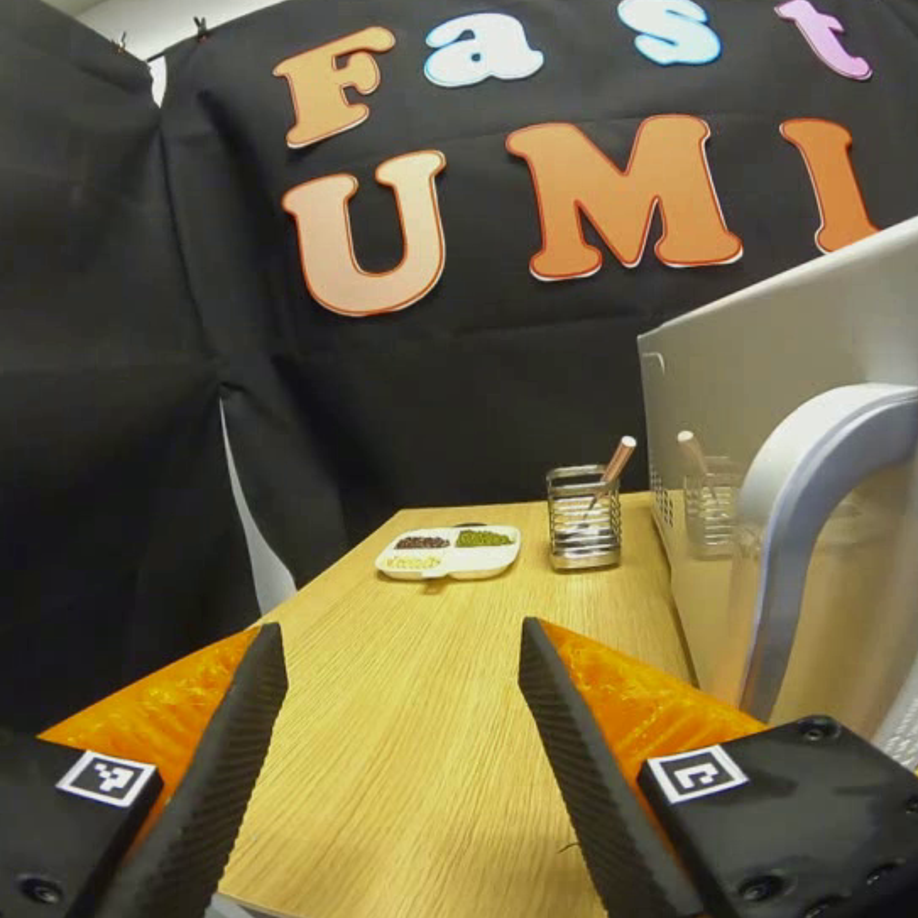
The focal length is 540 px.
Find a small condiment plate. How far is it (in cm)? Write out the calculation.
Location: (403, 560)
Opposite edges: (382, 551), (518, 551)
Size in pixels = 518 - 382 = 136 px
Actual size ~ 15.9 cm
Distance from the camera = focal length * actual size / size in pixels = 540 * 15.9 / 136 = 63.1 cm
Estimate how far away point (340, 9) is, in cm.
95.1
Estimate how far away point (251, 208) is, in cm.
102.6
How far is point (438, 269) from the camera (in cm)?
91.0
